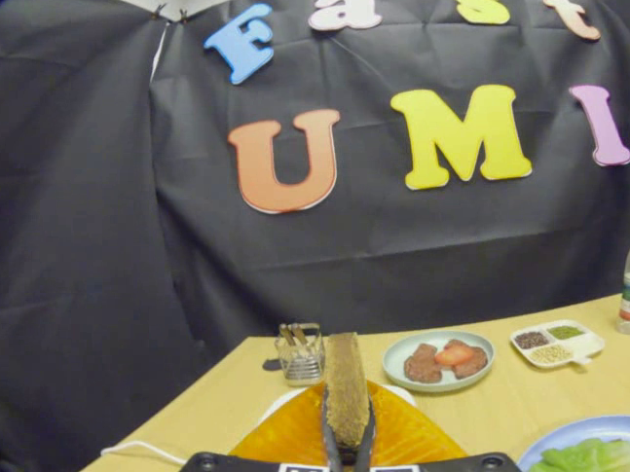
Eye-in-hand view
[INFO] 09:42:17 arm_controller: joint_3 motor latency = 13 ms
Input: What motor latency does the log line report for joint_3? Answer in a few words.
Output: 13 ms
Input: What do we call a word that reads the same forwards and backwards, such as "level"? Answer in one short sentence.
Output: It is called a palindrome.
Input: Which has the lower depth value, the spot @ (405, 438) or the point at (384, 204)?
Output: Of the spot @ (405, 438) and the point at (384, 204), nearest the camera position is the spot @ (405, 438).
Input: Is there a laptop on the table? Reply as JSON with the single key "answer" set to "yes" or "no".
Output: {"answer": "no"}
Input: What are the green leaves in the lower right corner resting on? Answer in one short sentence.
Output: The green leaves are on a light blue plate.
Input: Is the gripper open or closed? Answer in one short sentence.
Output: The gripper is closed on a brown, bread-like slice.
